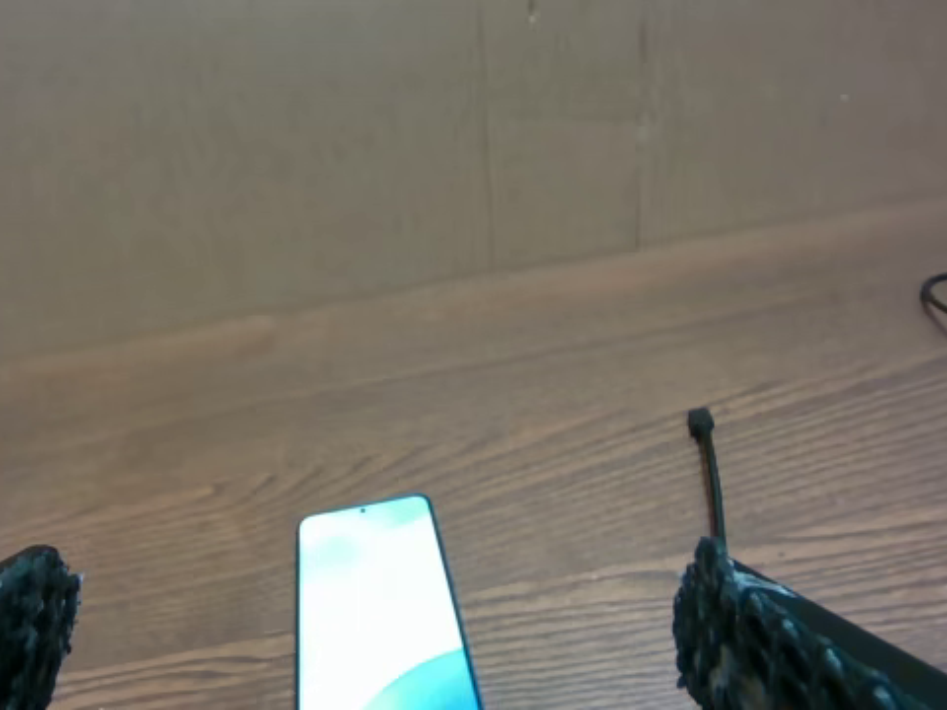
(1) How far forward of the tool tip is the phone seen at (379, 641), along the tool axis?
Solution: The phone seen at (379, 641): 13 centimeters.
